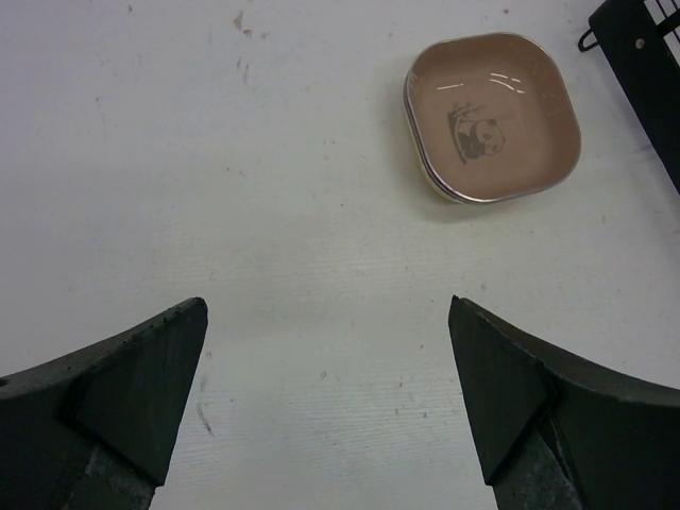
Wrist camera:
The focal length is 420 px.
Operator: distance from fingertips to the tan plate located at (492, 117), in centimeters? A rough figure will do. Spell it out.
Robot: Thirty-two centimetres
Operator: distance from fingertips to the black dish rack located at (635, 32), in centimeters? A rough figure will do. Spell it out.
Robot: Forty-two centimetres
